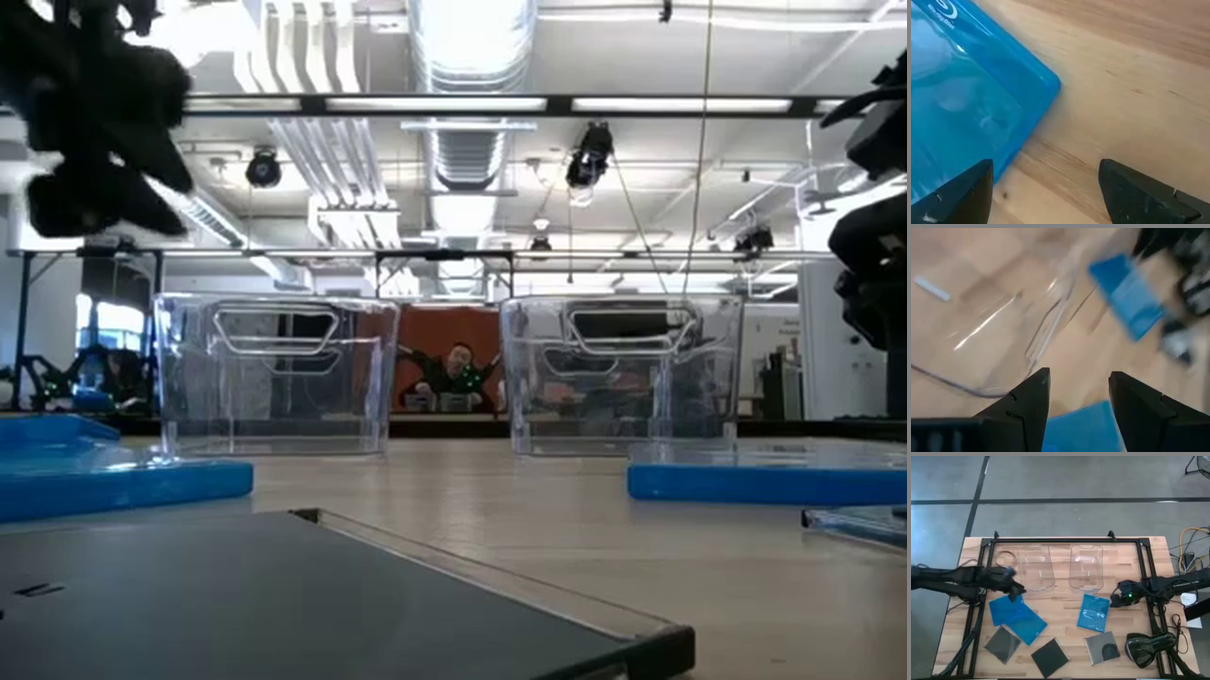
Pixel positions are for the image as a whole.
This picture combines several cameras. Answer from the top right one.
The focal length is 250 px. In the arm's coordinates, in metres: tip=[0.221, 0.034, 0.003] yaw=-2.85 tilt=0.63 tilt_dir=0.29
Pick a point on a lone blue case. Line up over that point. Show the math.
Lone blue case: pixel (953, 107)
Going straight down, the gripper lands at: (1069, 161)
Gap right in the picture ≈ -0.063 m
Gap up in the picture ≈ 0.019 m
Picture right, in the arm's axes = (cos(yaw), sin(yaw)) = (cos(-2.85), sin(-2.85)) = (-0.958, -0.287)
Picture up, in the arm's axes = (-sin(yaw), cos(yaw)) = (0.287, -0.958)
Move = gap right × picture right + gap up × picture up = -0.063 × (-0.958, -0.287) + 0.019 × (0.287, -0.958) = (0.066, 0.000) m
Goal = tip + move = (0.221, 0.034) + (0.066, 0.000) = (0.287, 0.034) m
Distance to move = √(0.066² + 0.000²) = 0.066 m
Lined up to begin with (within 0.02 m)? 0.066 ≥ 0.02, so no
